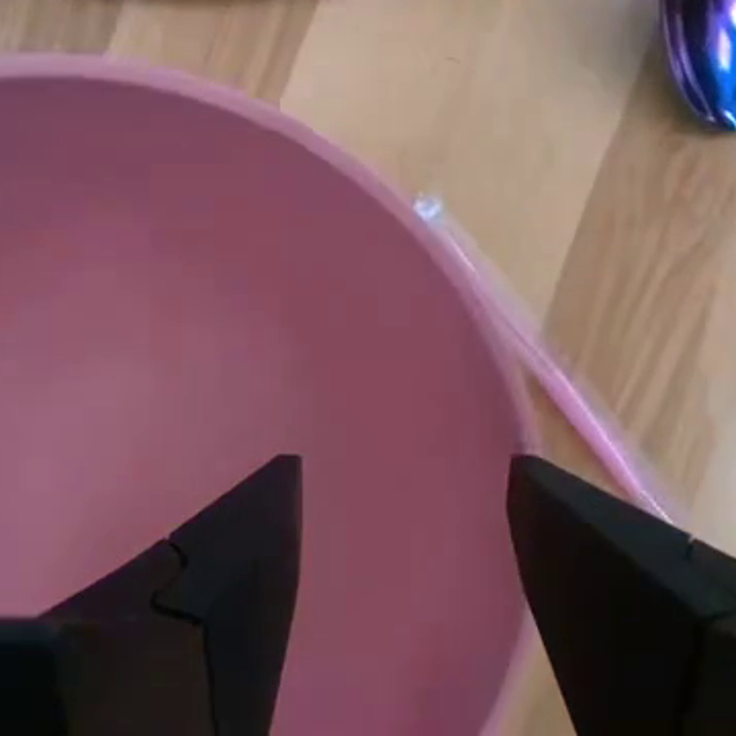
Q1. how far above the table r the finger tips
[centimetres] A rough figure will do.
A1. around 6 cm

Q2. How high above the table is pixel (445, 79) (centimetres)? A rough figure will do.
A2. around 0 cm

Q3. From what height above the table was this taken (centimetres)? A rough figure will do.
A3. around 17 cm

